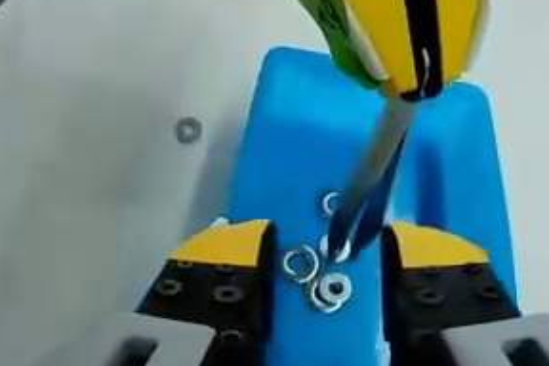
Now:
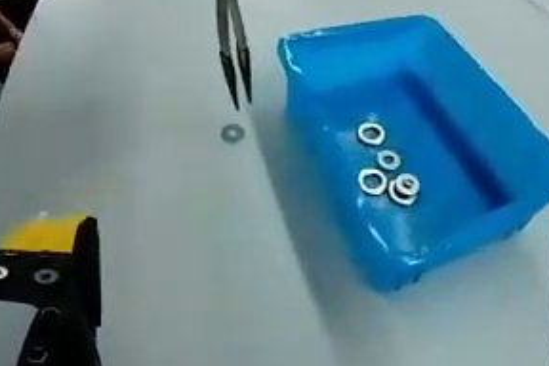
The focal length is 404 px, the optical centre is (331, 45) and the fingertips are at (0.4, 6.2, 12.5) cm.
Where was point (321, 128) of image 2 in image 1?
[265, 169]
